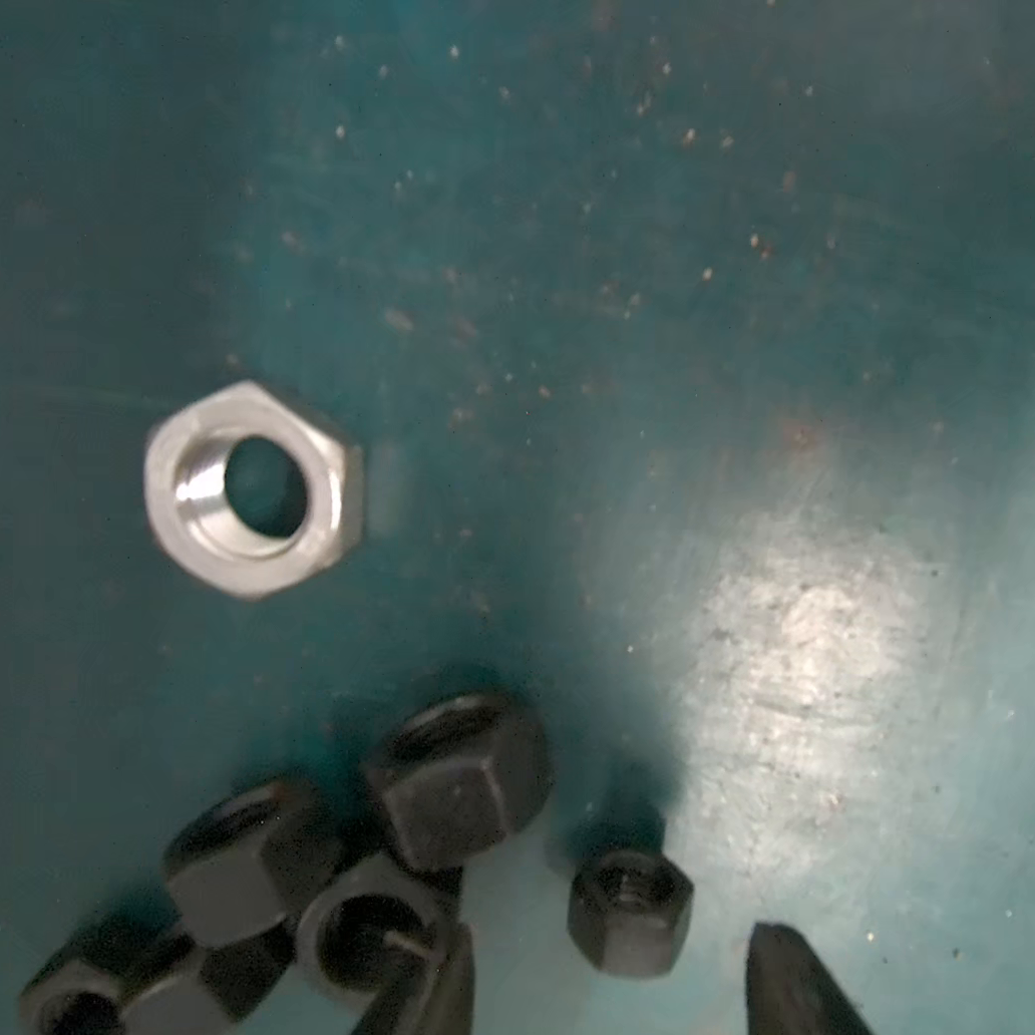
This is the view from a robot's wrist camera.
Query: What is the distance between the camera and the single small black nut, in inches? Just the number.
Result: 3.9
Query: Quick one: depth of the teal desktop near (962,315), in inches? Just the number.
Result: 3.9
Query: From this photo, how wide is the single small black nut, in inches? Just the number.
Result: 0.7
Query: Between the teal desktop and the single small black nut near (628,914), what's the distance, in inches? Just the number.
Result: 3.8
